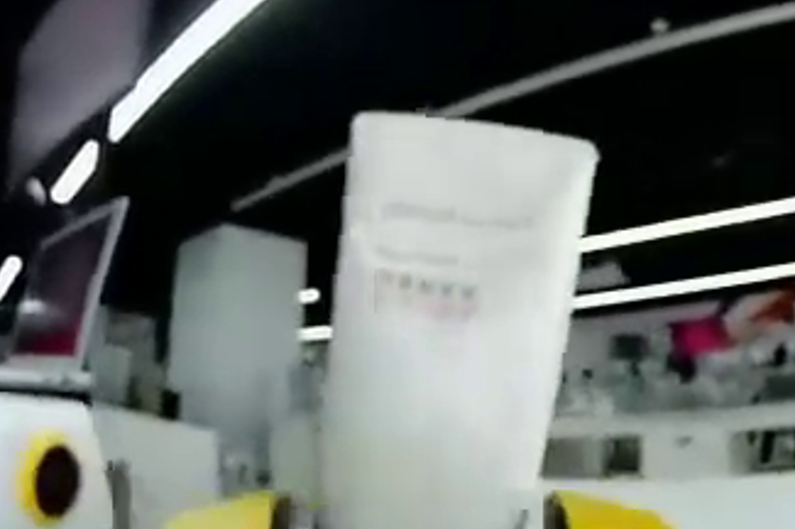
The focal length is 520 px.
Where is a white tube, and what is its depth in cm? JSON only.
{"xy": [465, 211], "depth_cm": 8.9}
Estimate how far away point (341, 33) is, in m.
2.710
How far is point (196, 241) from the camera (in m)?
4.922
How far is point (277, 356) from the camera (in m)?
4.662
